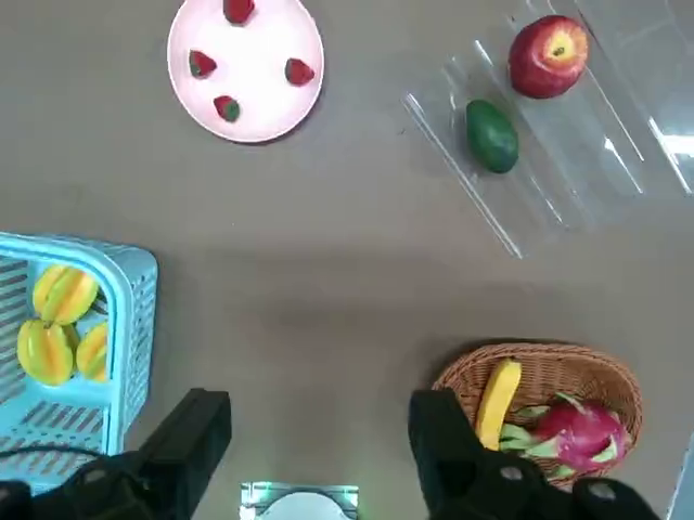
Prompt: To reach the wicker basket at <572, 368>, which way would the blue plastic basket at <85, 414> need to slide across the image, right or left?
Options: left | right
Response: right

Prompt: Does the smooth dark-green oval fruit at <492, 138> have to move left or right to be centred horizontally in the picture?
Options: right | left
Response: left

Prompt: Is the smooth dark-green oval fruit at <492, 138> narrow enough for gripper fingers that max out at 3 cm?
Options: No | Yes
Response: No

